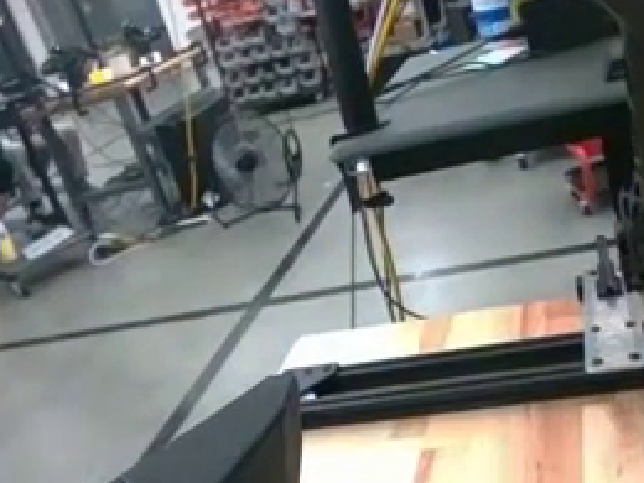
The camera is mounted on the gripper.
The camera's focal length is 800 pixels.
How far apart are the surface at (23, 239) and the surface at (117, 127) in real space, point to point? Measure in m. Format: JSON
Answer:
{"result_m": 0.81}
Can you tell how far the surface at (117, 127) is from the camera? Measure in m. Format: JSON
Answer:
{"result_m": 4.64}
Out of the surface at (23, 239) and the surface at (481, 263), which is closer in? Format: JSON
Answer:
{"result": "surface at (481, 263)"}
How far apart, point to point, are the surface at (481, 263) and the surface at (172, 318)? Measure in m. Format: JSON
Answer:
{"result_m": 1.33}
